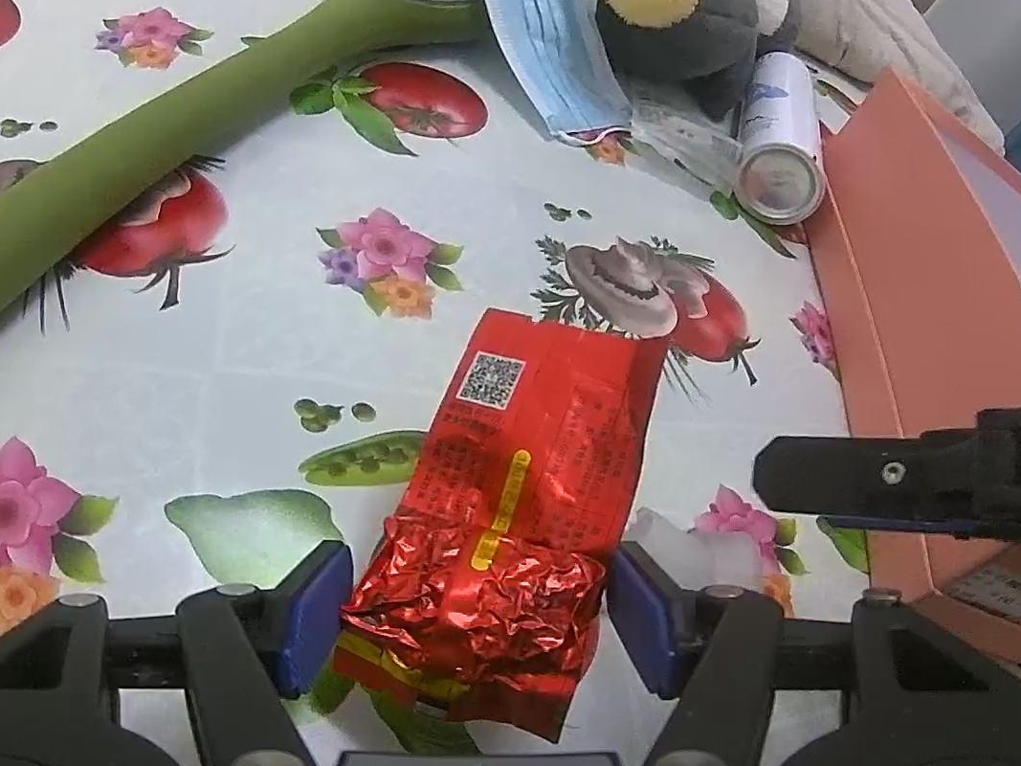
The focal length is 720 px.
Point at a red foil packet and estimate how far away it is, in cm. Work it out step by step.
Location: (532, 480)
Endpoints: (403, 491), (617, 546)
Span in the image = sqrt((617 - 403)**2 + (546 - 491)**2) = 221 px
Real span ~ 4.8 cm
Depth = focal length * real span / span in the image = 720 * 4.8 / 221 = 15.6 cm
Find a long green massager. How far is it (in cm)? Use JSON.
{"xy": [101, 212], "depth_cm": 22.0}
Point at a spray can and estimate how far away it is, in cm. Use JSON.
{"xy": [781, 145], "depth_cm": 38.5}
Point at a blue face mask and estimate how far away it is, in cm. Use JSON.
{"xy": [542, 49], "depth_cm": 38.8}
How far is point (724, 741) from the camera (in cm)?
6.3
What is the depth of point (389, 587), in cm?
14.2
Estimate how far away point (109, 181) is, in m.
0.220
